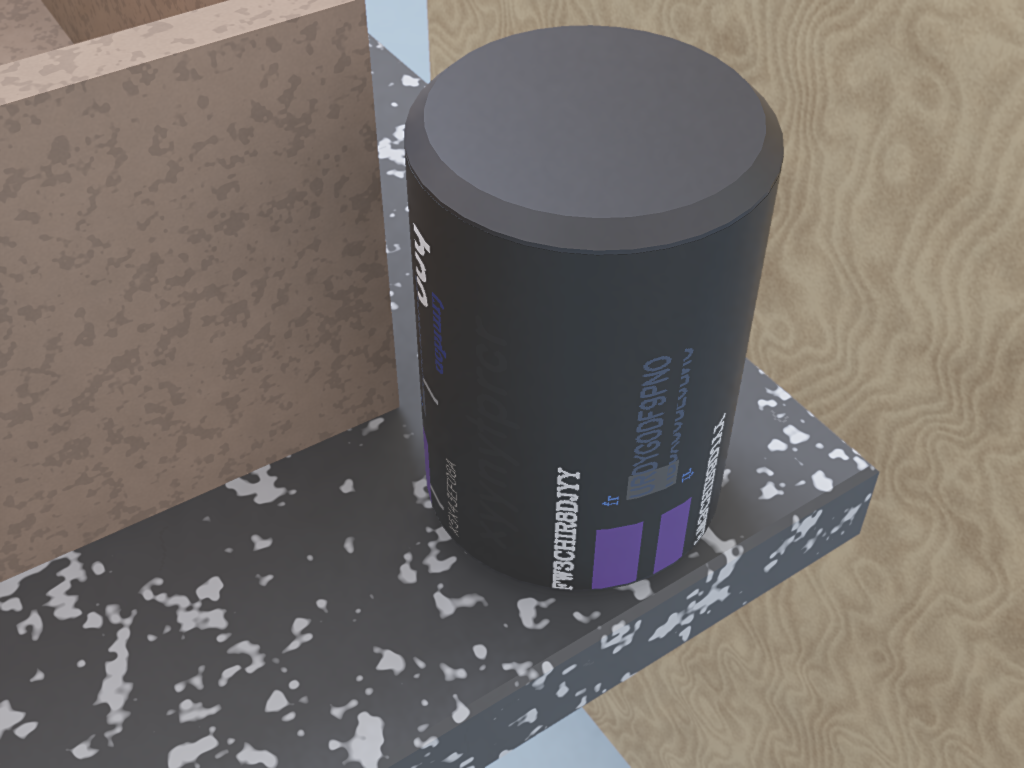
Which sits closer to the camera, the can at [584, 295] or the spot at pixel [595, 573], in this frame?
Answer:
the can at [584, 295]
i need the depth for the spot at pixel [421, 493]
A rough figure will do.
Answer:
32 cm
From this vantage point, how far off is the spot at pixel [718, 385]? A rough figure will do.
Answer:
26 cm
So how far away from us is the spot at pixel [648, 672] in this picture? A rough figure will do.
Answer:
115 cm
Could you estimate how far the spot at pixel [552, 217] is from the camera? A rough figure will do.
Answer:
22 cm
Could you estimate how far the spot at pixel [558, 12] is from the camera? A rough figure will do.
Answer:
83 cm
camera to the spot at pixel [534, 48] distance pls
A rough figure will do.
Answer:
26 cm
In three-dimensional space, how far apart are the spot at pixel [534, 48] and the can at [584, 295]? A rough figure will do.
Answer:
6 cm
